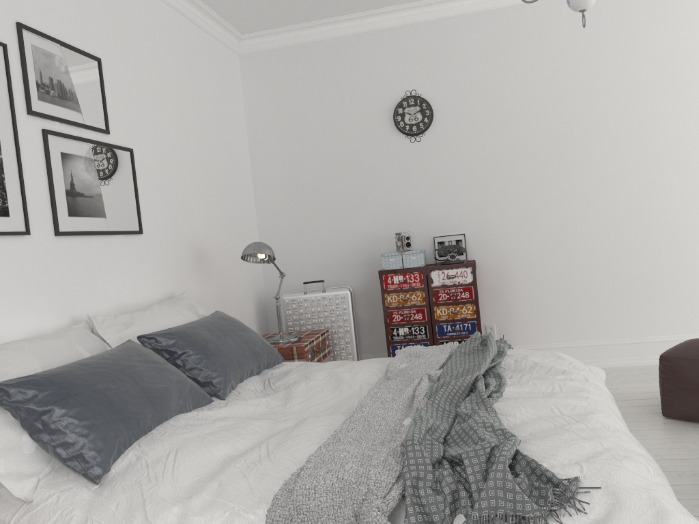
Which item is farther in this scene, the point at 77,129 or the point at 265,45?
the point at 265,45

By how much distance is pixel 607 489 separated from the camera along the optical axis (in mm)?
1512

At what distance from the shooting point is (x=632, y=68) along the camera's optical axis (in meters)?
4.59

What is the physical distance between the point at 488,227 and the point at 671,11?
207 cm

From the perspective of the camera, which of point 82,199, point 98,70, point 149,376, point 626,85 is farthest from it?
point 626,85

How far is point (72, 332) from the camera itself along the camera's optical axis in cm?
250

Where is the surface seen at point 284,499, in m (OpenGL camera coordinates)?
(-0.17, -0.63, -1.60)

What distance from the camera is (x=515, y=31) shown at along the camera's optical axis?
4749 millimetres

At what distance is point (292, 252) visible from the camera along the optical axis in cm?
523

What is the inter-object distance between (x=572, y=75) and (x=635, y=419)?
8.65 feet

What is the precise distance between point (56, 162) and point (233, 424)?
151 centimetres

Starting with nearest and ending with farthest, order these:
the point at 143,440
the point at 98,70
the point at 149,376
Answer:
the point at 143,440
the point at 149,376
the point at 98,70

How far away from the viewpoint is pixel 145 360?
241 cm

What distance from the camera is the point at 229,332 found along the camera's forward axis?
10.3 feet

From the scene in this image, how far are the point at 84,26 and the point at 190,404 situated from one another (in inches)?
80.9

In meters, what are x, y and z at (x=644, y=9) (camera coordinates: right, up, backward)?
(2.21, 1.90, -4.55)

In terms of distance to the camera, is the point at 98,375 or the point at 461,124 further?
the point at 461,124

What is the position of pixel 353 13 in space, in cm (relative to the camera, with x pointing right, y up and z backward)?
(3, 202, -491)

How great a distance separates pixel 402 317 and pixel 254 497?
316 cm

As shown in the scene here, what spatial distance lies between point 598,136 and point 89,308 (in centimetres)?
381

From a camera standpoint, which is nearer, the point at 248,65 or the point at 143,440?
the point at 143,440

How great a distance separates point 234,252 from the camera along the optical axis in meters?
4.73

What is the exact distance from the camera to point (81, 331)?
2592 millimetres
